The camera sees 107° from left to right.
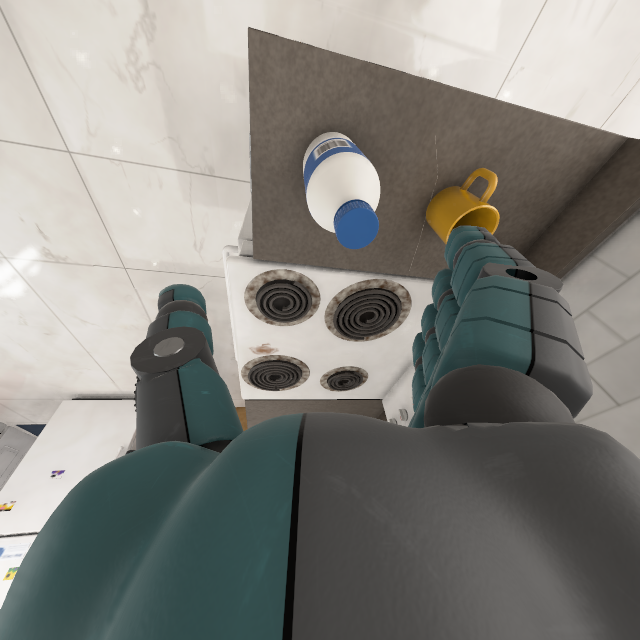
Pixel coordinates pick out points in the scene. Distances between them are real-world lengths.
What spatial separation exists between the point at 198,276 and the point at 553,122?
1.67 m

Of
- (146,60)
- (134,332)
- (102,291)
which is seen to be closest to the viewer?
(146,60)

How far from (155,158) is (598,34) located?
1896 mm

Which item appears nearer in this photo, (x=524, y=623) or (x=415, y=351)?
(x=524, y=623)

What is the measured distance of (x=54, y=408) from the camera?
2644 millimetres

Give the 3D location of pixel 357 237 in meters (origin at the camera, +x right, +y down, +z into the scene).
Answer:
(0.037, -0.082, 0.233)

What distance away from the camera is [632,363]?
0.38 metres

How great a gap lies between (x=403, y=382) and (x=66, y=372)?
2985 mm

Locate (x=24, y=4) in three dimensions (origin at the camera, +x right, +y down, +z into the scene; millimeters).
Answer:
(-959, -1024, 763)

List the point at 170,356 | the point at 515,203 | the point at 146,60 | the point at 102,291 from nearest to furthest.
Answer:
the point at 170,356 < the point at 515,203 < the point at 146,60 < the point at 102,291

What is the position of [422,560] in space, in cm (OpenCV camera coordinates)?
(0.9, 2.2, 2.1)

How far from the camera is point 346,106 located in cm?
32.8

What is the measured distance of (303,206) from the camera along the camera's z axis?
420mm

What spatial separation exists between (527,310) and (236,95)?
133.7 centimetres

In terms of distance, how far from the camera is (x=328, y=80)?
30.8cm

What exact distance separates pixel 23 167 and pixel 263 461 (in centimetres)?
183.5

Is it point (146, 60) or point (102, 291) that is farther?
point (102, 291)

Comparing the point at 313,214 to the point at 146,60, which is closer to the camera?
the point at 313,214

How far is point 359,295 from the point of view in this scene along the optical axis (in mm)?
566

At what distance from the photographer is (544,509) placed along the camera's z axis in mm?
28

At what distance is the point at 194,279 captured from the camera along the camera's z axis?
1575 mm

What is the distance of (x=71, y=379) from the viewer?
89.50 inches

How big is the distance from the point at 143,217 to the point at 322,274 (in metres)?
1.29
